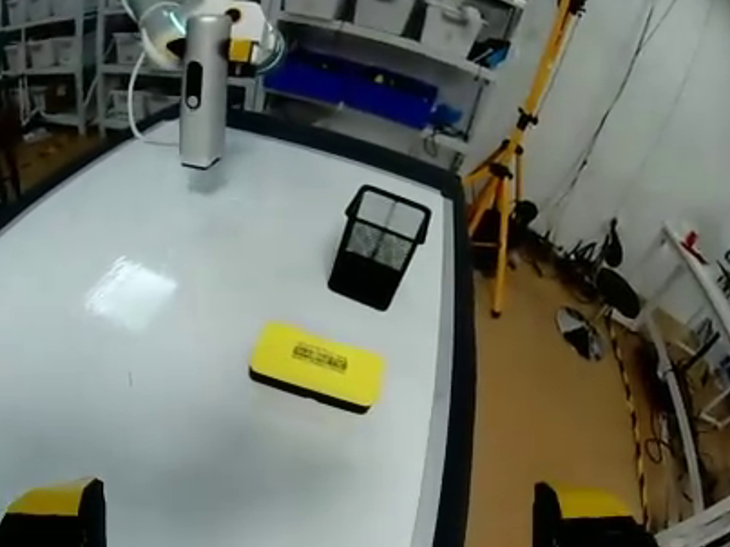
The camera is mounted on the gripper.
Operator: What size is the yellow rectangular block eraser near <299, 363> along its longest edge? (Unit: inches) Number only.
Robot: 4
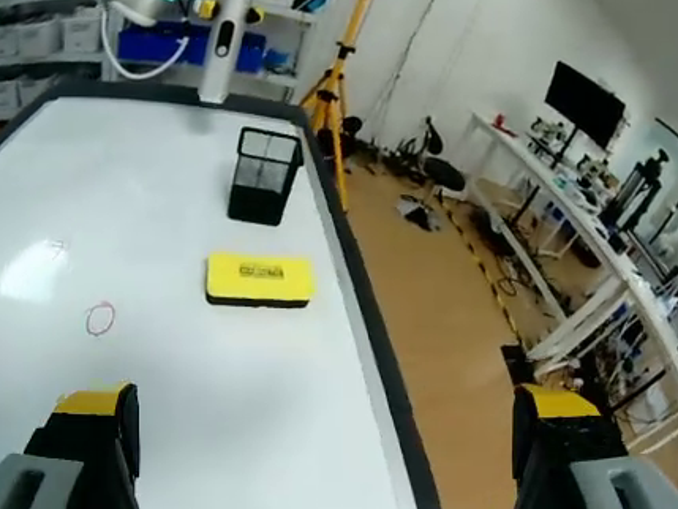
Operator: What size is the smooth yellow plastic eraser near <239, 279> along its longest edge? (Unit: inches) Number only.
Robot: 4
